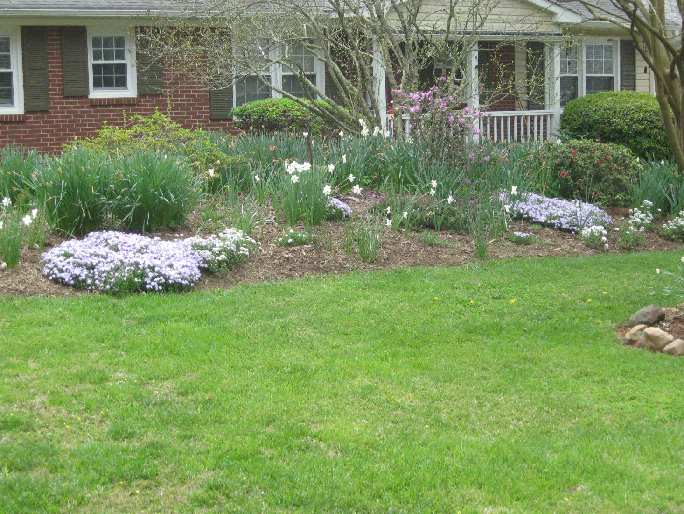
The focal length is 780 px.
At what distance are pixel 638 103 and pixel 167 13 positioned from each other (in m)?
9.16

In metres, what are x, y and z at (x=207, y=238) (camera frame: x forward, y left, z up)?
(7.78, 1.34, 0.19)

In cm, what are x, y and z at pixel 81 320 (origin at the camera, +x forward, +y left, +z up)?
(586, 196, -48)

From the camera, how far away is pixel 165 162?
796cm

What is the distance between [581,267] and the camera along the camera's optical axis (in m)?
8.01

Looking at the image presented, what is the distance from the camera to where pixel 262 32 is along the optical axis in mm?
12948

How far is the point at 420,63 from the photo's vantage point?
13.0 meters

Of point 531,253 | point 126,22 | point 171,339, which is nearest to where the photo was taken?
point 171,339

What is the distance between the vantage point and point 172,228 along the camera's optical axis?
323 inches

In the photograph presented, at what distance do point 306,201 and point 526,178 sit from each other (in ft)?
11.6

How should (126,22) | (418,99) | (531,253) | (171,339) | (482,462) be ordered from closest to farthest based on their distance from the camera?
(482,462)
(171,339)
(531,253)
(418,99)
(126,22)

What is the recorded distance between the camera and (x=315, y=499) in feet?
11.1

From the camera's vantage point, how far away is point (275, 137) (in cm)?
1106

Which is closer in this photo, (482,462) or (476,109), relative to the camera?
(482,462)

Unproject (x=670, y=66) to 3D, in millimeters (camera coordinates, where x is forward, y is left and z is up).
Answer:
(11784, -4947, 2865)

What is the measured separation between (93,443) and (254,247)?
3.95 m

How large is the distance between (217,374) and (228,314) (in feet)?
4.24

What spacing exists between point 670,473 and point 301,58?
14.9 meters

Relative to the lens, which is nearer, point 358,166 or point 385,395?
point 385,395

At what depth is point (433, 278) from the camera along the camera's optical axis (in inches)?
289

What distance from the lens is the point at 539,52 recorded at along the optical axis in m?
18.7

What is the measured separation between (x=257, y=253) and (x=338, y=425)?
3.78 m

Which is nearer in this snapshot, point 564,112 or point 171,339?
point 171,339
